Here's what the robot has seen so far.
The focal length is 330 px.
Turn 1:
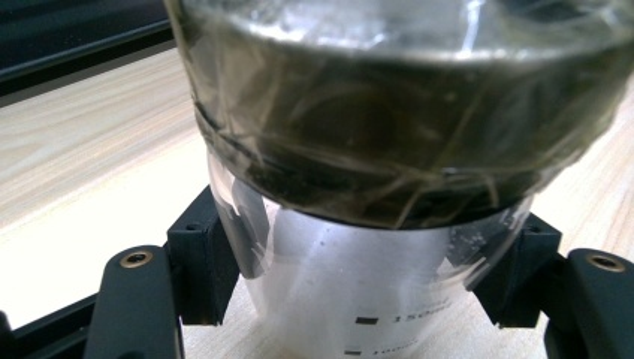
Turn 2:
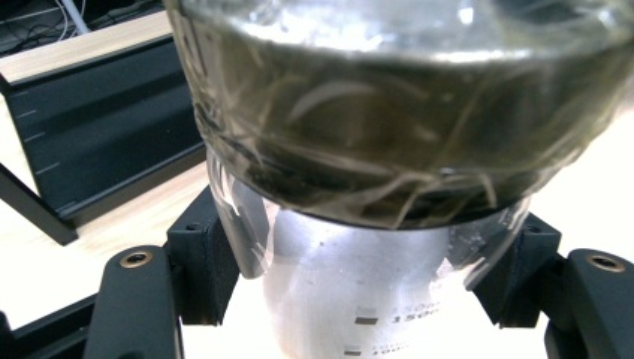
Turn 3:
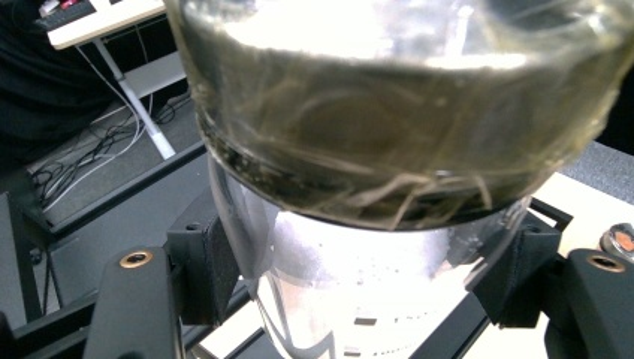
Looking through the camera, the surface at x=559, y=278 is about 7 cm away.
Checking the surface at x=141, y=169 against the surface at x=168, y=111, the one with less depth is the surface at x=141, y=169.
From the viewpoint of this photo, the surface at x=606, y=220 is 52 cm away.
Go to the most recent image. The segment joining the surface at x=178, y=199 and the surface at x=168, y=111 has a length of 213 cm.
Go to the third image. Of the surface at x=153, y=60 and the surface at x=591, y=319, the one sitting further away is the surface at x=153, y=60.
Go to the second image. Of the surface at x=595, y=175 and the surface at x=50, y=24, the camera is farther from the surface at x=50, y=24.
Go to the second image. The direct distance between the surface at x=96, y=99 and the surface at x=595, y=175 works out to 45 cm.
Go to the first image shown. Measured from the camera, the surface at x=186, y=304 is 8 cm away.
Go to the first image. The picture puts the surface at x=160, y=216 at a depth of 16 cm.
